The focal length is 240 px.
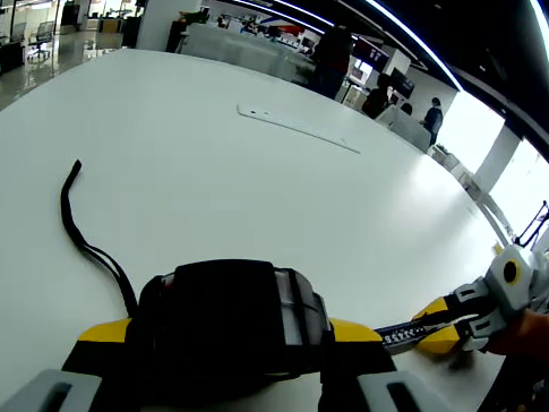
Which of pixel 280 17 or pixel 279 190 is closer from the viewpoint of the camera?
pixel 279 190

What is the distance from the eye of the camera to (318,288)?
0.197 metres

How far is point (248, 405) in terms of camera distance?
10.6 cm

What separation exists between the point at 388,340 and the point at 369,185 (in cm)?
29.9

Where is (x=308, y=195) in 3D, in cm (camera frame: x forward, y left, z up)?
(29.8, -4.3, 1.4)

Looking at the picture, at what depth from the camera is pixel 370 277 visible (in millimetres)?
234

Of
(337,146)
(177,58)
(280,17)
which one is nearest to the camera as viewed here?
(337,146)

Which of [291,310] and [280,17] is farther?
[280,17]

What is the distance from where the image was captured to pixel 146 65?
20.60 inches

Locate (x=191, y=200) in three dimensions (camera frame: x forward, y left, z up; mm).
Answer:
(211, 76, 5)

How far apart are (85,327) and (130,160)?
7.02 inches

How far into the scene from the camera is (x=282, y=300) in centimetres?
7.7

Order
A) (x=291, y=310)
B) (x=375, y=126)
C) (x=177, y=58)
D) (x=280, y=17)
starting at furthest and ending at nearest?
(x=280, y=17) → (x=375, y=126) → (x=177, y=58) → (x=291, y=310)

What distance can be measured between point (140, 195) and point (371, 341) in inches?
8.09

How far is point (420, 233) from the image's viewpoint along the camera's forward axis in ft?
1.224

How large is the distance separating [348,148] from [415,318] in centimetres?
40.6

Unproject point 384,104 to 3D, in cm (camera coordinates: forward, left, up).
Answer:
(286.2, -156.4, 139.0)

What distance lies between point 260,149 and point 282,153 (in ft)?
0.122

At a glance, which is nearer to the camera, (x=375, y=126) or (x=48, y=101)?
(x=48, y=101)

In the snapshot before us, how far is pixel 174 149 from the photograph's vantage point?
25.9 centimetres

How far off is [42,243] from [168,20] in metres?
4.985

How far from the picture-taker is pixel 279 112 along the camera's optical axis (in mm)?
514

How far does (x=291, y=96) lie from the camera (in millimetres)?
710
